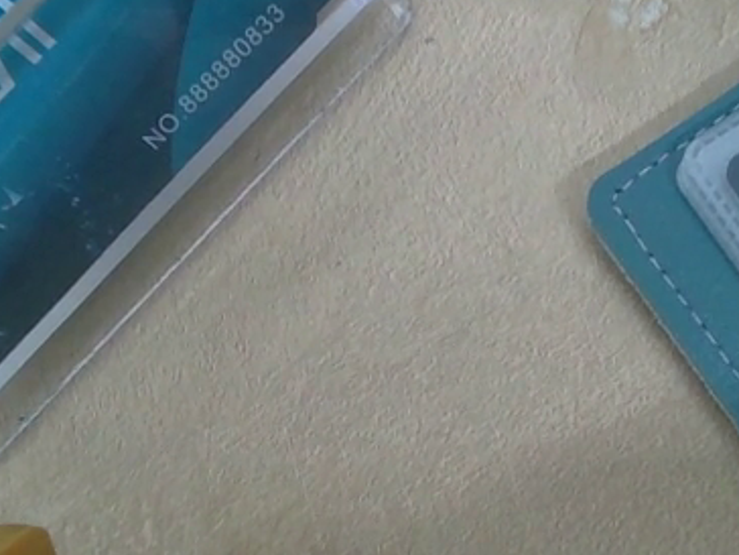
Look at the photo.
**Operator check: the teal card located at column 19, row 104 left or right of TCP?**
Left, as far as I can tell.

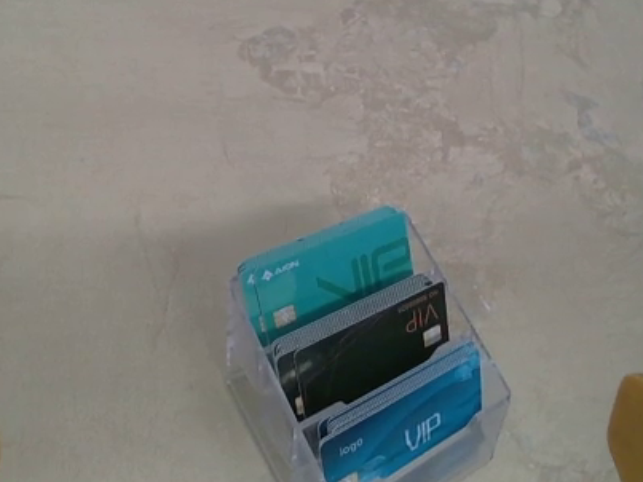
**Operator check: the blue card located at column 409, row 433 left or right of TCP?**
Right, as far as I can tell.

